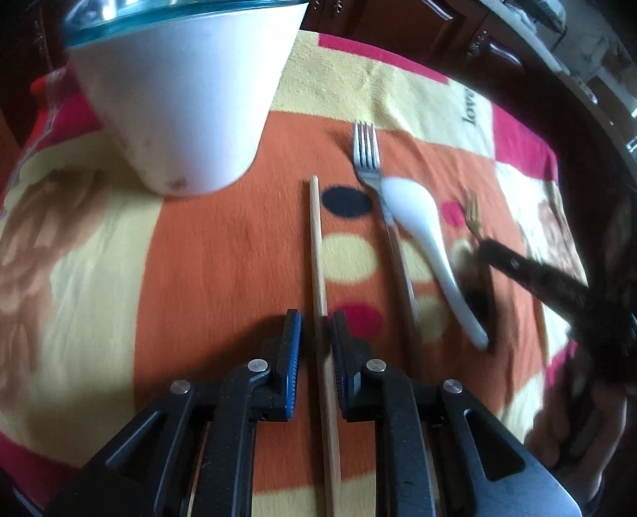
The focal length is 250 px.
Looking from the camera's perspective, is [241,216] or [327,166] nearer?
[241,216]

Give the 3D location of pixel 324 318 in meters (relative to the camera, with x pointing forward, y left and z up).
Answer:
(0.130, -0.003, -0.031)

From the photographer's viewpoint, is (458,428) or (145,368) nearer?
(458,428)

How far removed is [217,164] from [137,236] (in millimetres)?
65

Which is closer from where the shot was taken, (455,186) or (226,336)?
(226,336)

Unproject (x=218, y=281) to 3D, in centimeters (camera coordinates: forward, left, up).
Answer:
(12.6, 5.3, -1.2)

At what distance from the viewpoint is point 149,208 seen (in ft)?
0.424

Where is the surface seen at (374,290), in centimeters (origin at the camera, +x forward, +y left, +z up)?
(14.7, -3.4, -1.9)

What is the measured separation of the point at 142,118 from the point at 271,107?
0.446 feet

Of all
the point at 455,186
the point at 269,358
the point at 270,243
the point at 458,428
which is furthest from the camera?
the point at 455,186

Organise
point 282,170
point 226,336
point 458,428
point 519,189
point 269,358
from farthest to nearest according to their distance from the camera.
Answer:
1. point 519,189
2. point 282,170
3. point 226,336
4. point 269,358
5. point 458,428

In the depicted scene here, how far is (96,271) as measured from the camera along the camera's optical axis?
0.347ft

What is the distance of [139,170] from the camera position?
0.111 meters

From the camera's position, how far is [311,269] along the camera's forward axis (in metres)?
0.142

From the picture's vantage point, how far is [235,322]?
12.0cm

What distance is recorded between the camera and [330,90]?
19.4 cm

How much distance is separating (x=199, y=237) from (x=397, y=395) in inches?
4.92

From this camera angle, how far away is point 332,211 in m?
0.161

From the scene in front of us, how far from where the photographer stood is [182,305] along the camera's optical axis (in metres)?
0.116

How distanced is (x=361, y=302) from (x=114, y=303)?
0.142 m

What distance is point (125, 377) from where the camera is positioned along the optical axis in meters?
0.091

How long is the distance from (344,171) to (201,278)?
123mm

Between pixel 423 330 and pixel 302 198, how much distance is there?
114 millimetres
